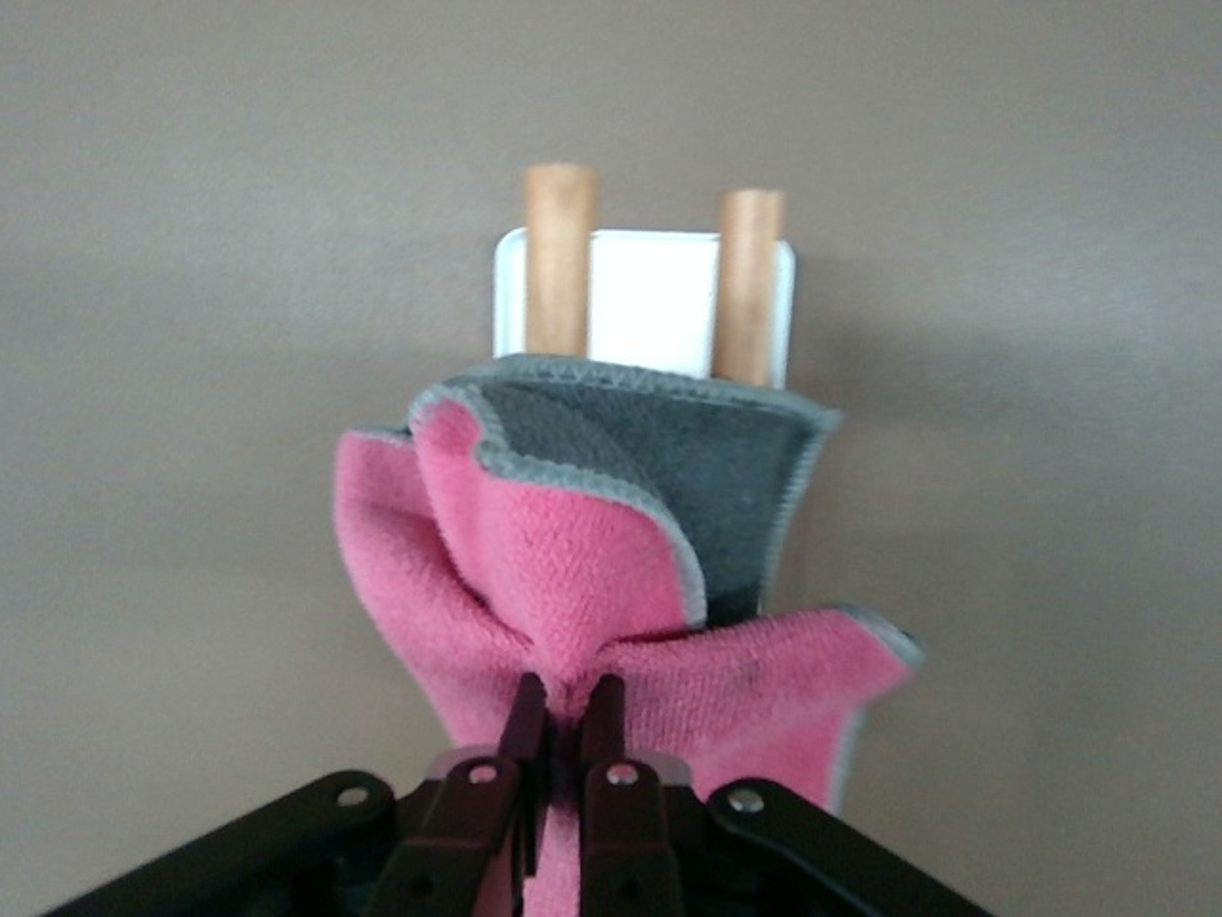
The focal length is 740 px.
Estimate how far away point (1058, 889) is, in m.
0.318
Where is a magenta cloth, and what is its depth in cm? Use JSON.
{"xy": [489, 574], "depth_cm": 16.2}
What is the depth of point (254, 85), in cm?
26.6
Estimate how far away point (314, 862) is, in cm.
10.0
